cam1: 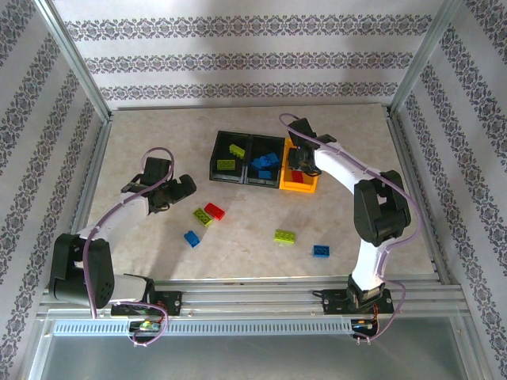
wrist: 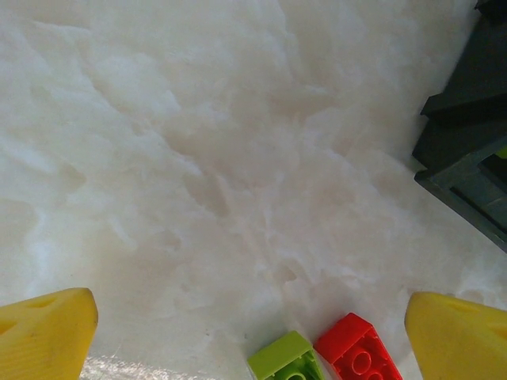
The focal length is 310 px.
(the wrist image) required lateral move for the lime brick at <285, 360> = right
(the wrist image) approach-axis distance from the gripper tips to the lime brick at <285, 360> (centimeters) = 3.3
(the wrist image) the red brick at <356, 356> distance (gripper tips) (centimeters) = 11.5
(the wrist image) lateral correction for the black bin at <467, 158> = right
